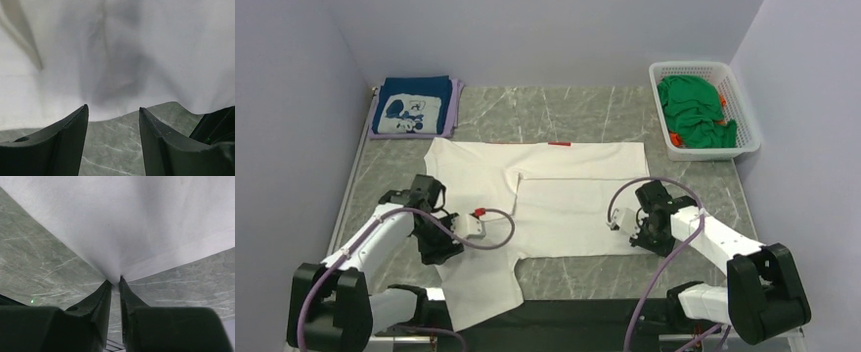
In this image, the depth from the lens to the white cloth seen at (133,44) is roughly 13.8 centimetres.
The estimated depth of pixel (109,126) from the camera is 19.2 centimetres.
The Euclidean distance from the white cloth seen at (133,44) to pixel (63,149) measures 9.6 centimetres.
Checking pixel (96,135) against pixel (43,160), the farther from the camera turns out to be pixel (96,135).
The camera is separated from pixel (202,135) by 20.3 centimetres.
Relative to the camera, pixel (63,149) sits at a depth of 8.6 centimetres.
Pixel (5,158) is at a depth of 4.8 centimetres.
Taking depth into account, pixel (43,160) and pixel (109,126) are 12.9 centimetres apart.
